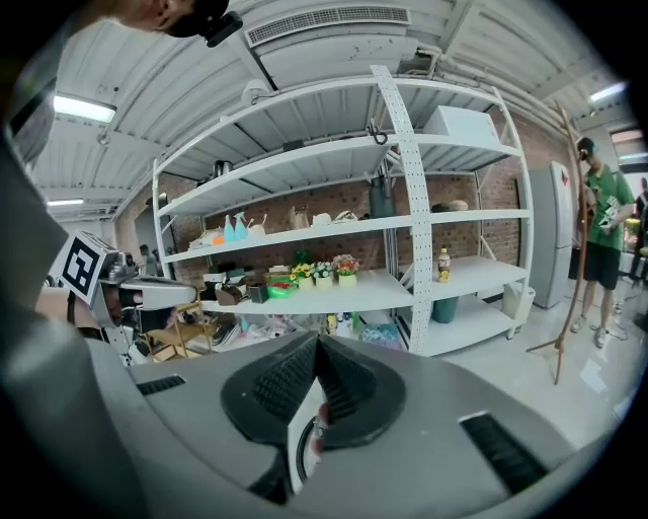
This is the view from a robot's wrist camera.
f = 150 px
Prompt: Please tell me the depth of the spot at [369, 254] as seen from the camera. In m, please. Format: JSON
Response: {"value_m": 1.39}

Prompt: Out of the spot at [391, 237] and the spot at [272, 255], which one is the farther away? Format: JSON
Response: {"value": "spot at [272, 255]"}

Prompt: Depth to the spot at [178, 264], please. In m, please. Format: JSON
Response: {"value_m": 1.85}

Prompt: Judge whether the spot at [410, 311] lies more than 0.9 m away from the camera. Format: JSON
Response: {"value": true}

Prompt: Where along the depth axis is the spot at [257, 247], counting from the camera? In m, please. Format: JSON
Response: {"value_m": 1.56}

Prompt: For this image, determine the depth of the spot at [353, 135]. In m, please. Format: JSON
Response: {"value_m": 1.12}

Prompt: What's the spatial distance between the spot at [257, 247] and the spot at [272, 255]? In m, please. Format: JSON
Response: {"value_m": 0.20}

